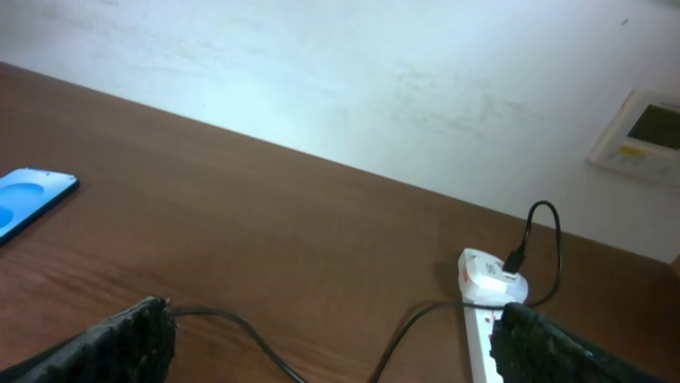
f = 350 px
Query: How far from the camera would you say the spot at x=362, y=154 is? Use a full sentence.
Result: In camera coordinates, the spot at x=362, y=154 has a depth of 64.9 cm.
Query: Nearer to camera: the spot at x=155, y=89, or the spot at x=643, y=320? Use a full sentence.
Result: Comparing the spot at x=155, y=89 with the spot at x=643, y=320, the nearer to the camera is the spot at x=643, y=320.
Query: In this image, is the spot at x=26, y=107 over 30 cm away from the camera? (yes/no)
Result: yes
Query: Looking at this photo, what's the depth of the spot at x=289, y=122? Use a full sentence.
Result: Seen from the camera, the spot at x=289, y=122 lies at a depth of 64.4 cm.
Query: what is distance of the spot at x=556, y=165 to the camera
Use a full sentence.
Result: Seen from the camera, the spot at x=556, y=165 lies at a depth of 59.6 cm.
Query: Length of the straight line joining the spot at x=26, y=107 and the spot at x=556, y=165? Use a full sentence.
Result: A straight line from the spot at x=26, y=107 to the spot at x=556, y=165 would be 90.2 cm long.
Query: What is the distance between the camera and the spot at x=468, y=235? Use a full sentence.
Result: Looking through the camera, the spot at x=468, y=235 is about 55.2 cm away.
